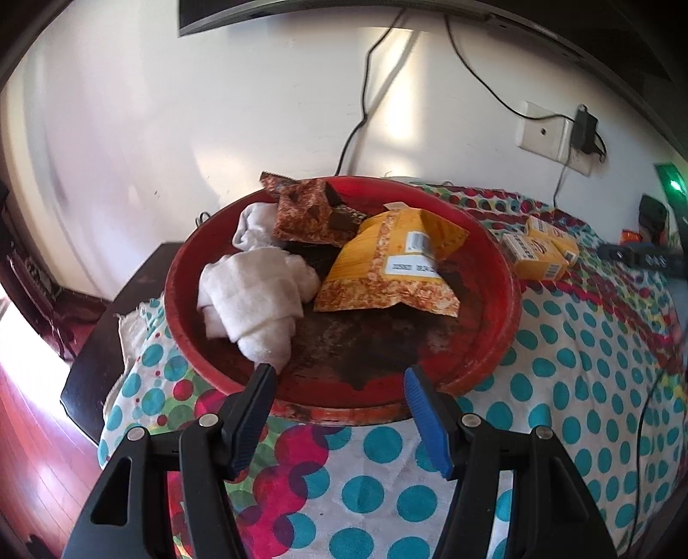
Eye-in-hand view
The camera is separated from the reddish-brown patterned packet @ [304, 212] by 22.2 cm.
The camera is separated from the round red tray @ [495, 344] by 15.1 cm.
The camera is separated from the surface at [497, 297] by 20.6 cm.
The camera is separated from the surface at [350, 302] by 20.3 cm.
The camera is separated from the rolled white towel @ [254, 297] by 15.3 cm.
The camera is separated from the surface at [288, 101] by 33.1 cm.
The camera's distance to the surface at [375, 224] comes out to 22.2 cm.
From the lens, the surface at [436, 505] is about 11.1 cm away.
